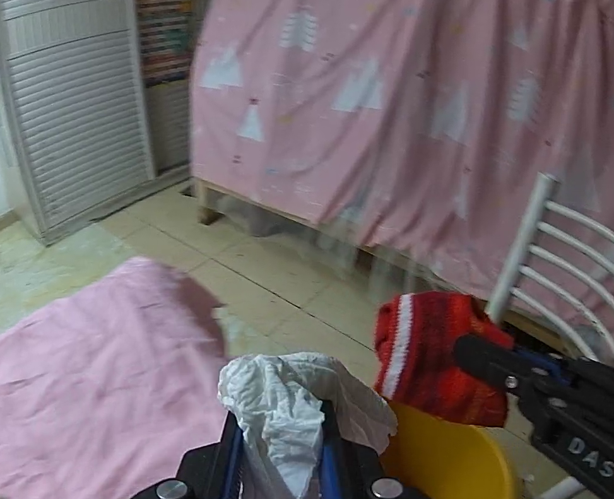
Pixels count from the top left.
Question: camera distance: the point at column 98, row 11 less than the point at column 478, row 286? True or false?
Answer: false

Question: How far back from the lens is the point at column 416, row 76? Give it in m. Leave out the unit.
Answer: 1.129

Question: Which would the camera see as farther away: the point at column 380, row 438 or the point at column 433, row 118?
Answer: point at column 433, row 118

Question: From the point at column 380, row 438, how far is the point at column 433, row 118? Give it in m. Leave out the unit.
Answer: 1.256

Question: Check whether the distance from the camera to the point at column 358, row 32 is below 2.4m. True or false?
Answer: true

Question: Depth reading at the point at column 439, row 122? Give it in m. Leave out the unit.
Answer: 1.193

